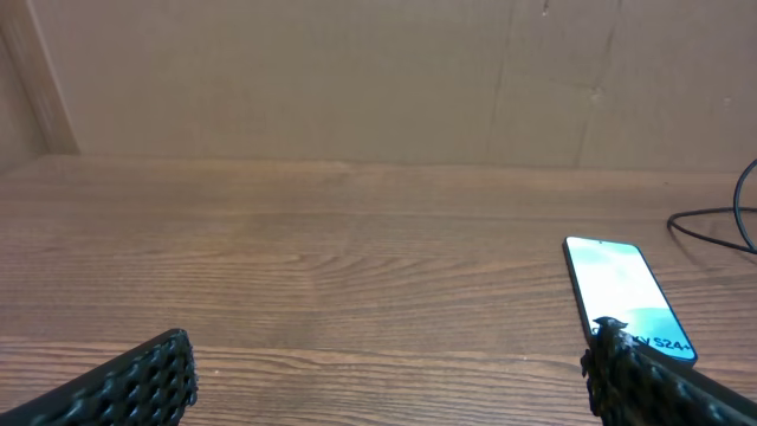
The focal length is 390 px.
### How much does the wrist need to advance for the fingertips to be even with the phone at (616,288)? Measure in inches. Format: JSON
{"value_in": 8.4}

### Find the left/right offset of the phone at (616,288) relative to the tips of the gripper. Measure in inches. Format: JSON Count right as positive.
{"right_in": 8.6}

